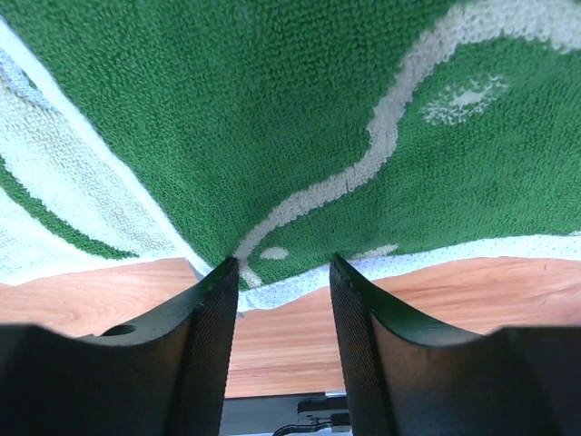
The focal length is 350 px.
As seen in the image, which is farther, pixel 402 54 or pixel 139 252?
pixel 139 252

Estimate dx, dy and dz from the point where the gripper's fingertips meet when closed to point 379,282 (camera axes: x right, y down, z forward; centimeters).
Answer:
(4.5, 1.1, 1.8)

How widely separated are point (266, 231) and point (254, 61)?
64 millimetres

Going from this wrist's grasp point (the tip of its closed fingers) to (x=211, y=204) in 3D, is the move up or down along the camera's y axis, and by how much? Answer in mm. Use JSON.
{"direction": "up", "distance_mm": 24}

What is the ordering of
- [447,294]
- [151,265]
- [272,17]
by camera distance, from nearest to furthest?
[272,17] < [151,265] < [447,294]

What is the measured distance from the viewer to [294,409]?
321mm

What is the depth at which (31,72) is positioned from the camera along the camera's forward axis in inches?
3.36

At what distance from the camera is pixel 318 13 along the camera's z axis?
77 mm

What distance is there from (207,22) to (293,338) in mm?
180

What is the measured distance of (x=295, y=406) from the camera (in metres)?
0.317

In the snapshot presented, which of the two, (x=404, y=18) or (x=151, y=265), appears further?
(x=151, y=265)

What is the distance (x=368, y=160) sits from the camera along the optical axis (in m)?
0.109

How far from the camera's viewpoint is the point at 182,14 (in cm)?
7.7

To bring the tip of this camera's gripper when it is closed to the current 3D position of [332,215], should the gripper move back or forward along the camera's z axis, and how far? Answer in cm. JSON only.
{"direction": "back", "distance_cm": 2.3}

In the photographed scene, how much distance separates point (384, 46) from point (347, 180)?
0.140ft

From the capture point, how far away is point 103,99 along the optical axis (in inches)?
3.58

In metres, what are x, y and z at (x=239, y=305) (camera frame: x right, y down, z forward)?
(-0.023, 0.043, 0.169)

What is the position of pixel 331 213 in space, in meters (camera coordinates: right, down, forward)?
(0.016, -0.001, 0.125)

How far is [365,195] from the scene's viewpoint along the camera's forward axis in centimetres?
12.0

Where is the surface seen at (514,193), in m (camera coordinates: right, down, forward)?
(0.079, -0.008, 0.121)

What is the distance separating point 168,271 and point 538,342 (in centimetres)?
14.2

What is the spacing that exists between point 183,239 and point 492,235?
122 millimetres

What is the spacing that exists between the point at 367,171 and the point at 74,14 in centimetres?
8.6

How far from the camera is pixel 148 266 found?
150 mm

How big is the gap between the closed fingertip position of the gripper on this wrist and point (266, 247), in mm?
14

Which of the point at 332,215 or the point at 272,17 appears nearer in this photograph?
the point at 272,17

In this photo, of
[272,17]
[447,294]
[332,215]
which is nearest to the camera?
[272,17]
